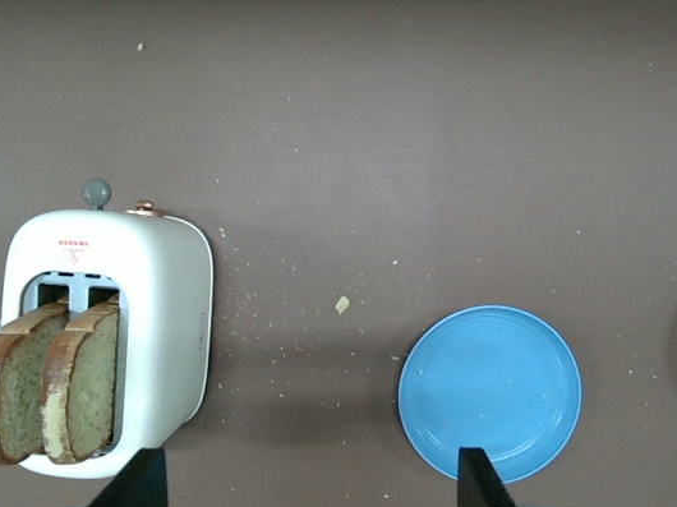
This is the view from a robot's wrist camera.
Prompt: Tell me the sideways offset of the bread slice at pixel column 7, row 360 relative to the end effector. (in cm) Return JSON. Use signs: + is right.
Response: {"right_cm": -22.0}

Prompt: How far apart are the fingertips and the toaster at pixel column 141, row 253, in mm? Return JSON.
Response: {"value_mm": 285}

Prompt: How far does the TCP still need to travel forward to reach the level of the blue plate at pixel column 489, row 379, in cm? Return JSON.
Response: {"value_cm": 37.8}

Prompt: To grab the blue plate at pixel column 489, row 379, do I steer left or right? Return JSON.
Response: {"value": "right"}

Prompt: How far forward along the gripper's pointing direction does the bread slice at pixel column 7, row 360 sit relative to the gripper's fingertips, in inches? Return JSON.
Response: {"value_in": 6.6}

